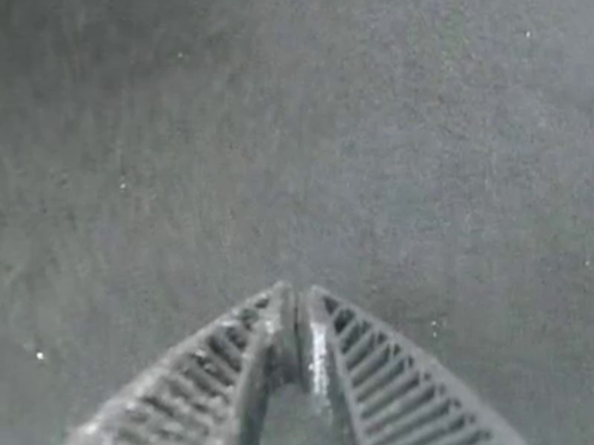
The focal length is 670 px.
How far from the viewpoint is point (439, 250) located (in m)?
0.190

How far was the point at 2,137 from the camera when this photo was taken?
0.176 metres

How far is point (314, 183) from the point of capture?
189 mm

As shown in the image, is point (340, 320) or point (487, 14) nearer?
point (340, 320)

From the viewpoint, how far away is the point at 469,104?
0.210m

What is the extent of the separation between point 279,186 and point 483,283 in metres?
0.064

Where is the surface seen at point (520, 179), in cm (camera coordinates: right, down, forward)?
(6.9, -1.3, 20.4)

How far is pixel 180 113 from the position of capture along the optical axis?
0.188 meters

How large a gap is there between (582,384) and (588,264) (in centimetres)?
3.6

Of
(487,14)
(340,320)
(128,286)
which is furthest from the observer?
(487,14)

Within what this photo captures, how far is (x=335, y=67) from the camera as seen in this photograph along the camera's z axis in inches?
8.06

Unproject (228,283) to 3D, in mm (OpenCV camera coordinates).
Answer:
(-17, 15, 174)

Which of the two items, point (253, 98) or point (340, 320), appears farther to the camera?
point (253, 98)

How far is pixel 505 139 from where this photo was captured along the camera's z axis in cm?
20.8

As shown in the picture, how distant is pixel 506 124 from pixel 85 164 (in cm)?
12.6

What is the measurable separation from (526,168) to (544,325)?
0.161 feet

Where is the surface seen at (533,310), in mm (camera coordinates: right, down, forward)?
(67, 25, 189)

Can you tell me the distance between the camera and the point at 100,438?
9.2 centimetres

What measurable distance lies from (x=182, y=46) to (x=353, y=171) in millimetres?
61

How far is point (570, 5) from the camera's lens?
0.234 metres

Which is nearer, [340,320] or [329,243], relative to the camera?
[340,320]

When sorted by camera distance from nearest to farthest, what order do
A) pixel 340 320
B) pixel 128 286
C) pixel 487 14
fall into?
pixel 340 320
pixel 128 286
pixel 487 14

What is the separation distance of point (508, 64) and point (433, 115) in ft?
0.119
